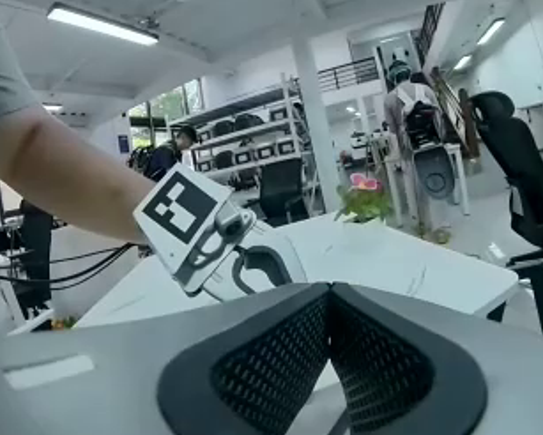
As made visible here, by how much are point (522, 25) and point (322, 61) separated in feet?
12.43

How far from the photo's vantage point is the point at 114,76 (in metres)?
3.91

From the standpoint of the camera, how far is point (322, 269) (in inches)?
20.50

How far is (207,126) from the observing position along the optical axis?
373.8cm

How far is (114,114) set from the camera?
16.438ft

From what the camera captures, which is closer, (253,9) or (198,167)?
(253,9)

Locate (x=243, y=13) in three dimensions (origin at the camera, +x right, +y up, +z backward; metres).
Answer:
(-0.474, 2.463, -2.736)

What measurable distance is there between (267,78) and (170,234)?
5.34 meters

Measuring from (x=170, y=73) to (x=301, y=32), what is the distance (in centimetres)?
234.2

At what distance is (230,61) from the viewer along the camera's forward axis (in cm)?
364.7

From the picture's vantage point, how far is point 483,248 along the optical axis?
1.72 meters

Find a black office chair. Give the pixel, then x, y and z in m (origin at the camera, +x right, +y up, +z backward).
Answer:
(536, 172), at (1.153, 0.135, -0.808)

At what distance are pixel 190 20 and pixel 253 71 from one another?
2344mm

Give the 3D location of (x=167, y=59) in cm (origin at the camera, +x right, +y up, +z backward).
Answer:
(-173.9, 233.8, -368.8)

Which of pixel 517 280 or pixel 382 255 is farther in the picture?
pixel 382 255

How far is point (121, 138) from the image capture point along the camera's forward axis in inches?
240.13

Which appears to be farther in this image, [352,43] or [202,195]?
[352,43]

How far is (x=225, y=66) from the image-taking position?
3803mm
